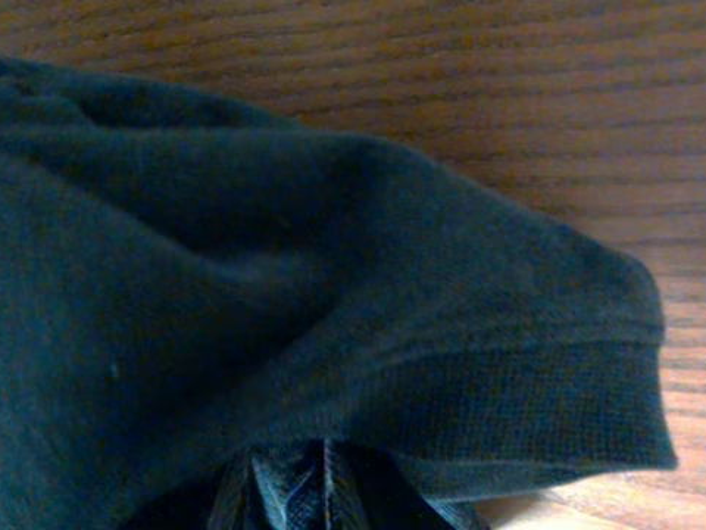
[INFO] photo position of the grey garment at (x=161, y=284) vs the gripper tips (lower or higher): Higher
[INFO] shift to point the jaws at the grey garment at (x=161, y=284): Left 0.022 m, up 0.033 m
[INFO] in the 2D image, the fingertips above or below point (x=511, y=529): Above
